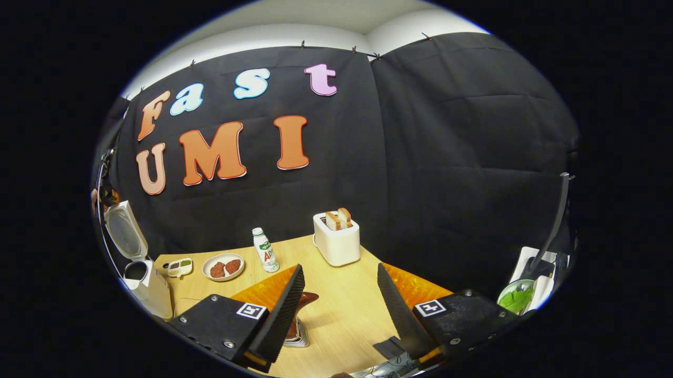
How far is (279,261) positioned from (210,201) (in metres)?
0.48

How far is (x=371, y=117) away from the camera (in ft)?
2.85

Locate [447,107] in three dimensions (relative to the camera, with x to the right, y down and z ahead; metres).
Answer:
(0.491, -0.435, 0.539)

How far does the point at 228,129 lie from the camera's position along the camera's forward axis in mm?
609

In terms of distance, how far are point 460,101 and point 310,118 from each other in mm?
716

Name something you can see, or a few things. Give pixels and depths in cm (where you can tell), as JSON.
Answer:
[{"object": "white toaster", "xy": [336, 240], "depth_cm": 47.8}, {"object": "rice cooker", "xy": [150, 291]}, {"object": "plate", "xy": [223, 266], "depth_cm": 51.3}, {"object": "small bottle", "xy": [264, 250], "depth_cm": 48.3}, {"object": "little sauce dish", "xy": [179, 266]}, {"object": "wooden spoon", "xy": [305, 299]}]

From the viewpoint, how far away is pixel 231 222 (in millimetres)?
701

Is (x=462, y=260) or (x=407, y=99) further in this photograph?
(x=407, y=99)

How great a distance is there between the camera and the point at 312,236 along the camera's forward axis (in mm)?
778

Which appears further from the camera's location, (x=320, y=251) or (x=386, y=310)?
(x=320, y=251)

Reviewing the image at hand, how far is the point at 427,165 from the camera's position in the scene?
705mm

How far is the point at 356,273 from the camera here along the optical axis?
474 mm

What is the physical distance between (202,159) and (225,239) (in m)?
0.47

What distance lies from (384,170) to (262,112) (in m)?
0.74

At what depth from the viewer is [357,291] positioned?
39.2cm

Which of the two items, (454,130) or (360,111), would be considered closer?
(454,130)

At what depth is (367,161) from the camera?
2.938 feet

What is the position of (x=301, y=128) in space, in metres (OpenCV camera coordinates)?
(-0.173, -0.347, 0.736)
